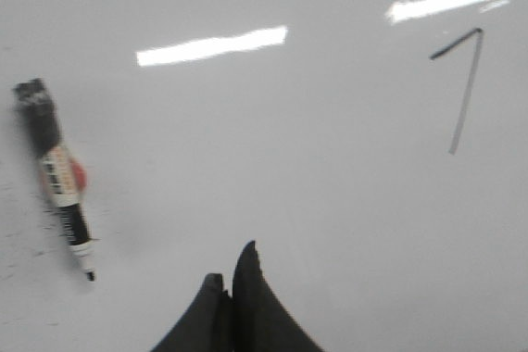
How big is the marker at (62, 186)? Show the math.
True span ≈ 14.0 cm
Opposite edges: (28, 80), (93, 279)
Span in the image = √((93 − 28)² + (279 − 80)²) = 209 px
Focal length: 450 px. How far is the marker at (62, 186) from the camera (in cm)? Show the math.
Distance from the camera = focal length × true span ÷ span in the image = 450 × 14.0 ÷ 209 = 30.1 cm
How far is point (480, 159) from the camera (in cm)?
40.2
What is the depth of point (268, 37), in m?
0.332
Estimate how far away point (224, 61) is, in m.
0.329
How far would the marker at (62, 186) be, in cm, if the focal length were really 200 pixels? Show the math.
Distance from the camera = focal length × true span ÷ span in the image = 200 × 14.0 ÷ 209 = 13.4 cm
